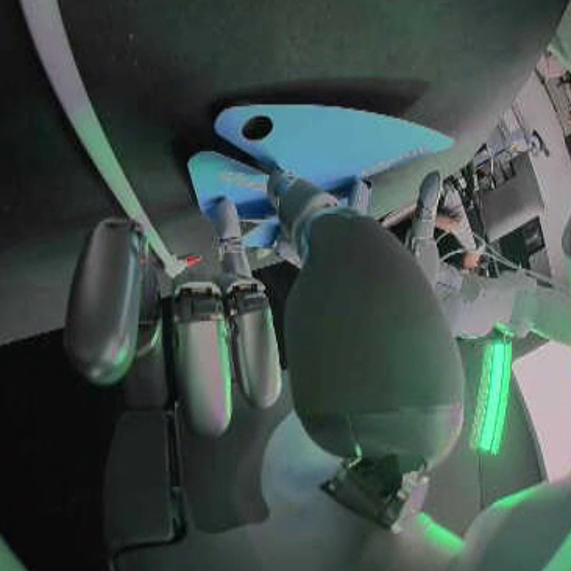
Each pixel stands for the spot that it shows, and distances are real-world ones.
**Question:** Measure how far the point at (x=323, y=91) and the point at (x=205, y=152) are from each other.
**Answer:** 2.6 inches.

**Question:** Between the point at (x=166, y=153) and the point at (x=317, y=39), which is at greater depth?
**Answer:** The point at (x=166, y=153).

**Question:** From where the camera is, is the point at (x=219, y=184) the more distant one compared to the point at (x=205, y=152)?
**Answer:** Yes.

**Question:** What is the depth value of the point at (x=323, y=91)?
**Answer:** 3.5 inches.

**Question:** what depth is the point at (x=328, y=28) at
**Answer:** 2.2 inches.

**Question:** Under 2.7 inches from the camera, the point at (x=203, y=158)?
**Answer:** No.

